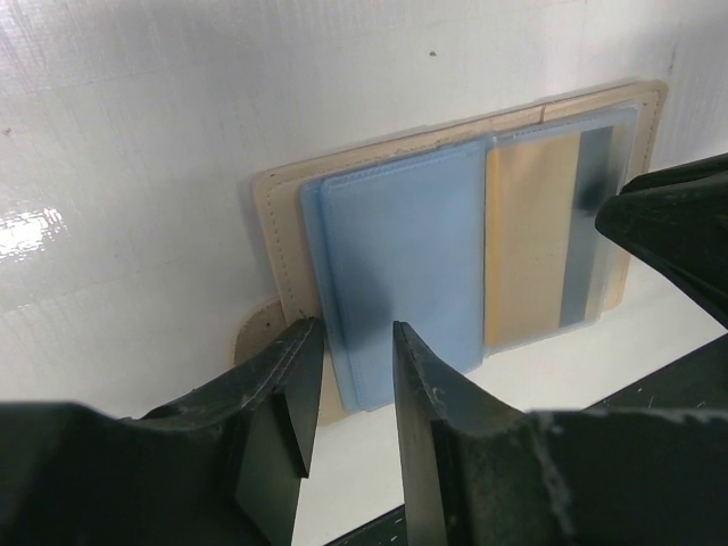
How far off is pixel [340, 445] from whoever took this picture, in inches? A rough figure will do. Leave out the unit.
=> 8
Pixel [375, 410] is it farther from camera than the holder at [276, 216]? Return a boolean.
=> true
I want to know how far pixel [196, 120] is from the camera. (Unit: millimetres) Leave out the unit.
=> 115
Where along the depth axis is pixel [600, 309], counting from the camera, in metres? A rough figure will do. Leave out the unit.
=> 0.22
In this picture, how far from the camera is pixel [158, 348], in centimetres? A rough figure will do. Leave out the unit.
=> 14
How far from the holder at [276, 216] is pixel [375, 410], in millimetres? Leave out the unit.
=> 101
